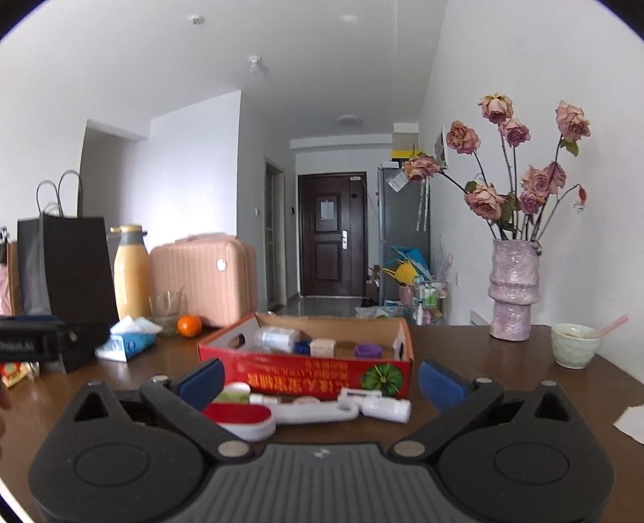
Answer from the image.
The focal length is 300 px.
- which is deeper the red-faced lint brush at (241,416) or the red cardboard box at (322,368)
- Probably the red cardboard box.
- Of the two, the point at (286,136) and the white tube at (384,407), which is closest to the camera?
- Should be the white tube at (384,407).
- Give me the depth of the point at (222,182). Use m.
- It's about 2.872 meters away.
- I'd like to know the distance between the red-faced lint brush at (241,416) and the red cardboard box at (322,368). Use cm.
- Around 13.1 centimeters.
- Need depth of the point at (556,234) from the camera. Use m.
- 0.672 meters from the camera.
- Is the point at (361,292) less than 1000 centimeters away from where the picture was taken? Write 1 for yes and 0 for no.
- 1
